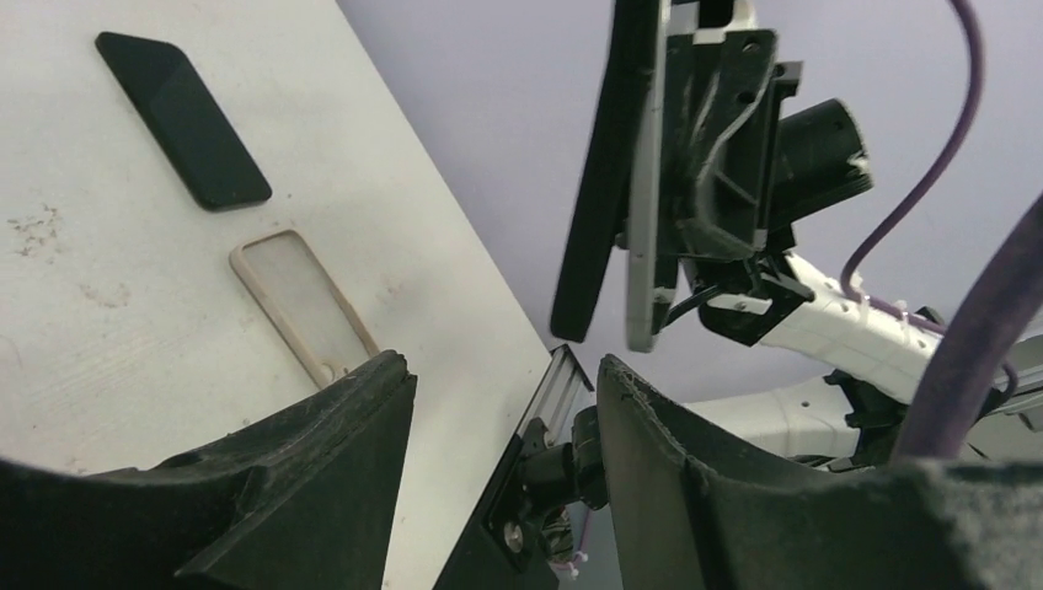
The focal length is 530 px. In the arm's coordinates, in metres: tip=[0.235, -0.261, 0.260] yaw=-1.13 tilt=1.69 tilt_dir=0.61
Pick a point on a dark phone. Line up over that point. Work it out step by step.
Dark phone: pixel (154, 70)
Spot straight below the gripper: (64, 580)
Offset right in the picture ~ -0.154 m (measured in the arm's xy plane; from this camera angle, the point appears right of the landing spot)
Offset up in the picture ~ 0.314 m
Picture right, in the arm's axes = (cos(yaw), sin(yaw)) = (cos(-1.13), sin(-1.13)) = (0.427, -0.904)
Picture up, in the arm's axes = (-sin(yaw), cos(yaw)) = (0.904, 0.427)
Move = offset right * picture right + offset up * picture up = -0.154 * (0.427, -0.904) + 0.314 * (0.904, 0.427) = (0.218, 0.273) m
Goal = tip + move = (0.235, -0.261) + (0.218, 0.273) = (0.453, 0.012) m
Distance to move = sqrt(0.218**2 + 0.273**2) = 0.349 m
Lined up before the move (within 0.02 m)? 0.349 >= 0.02, so no
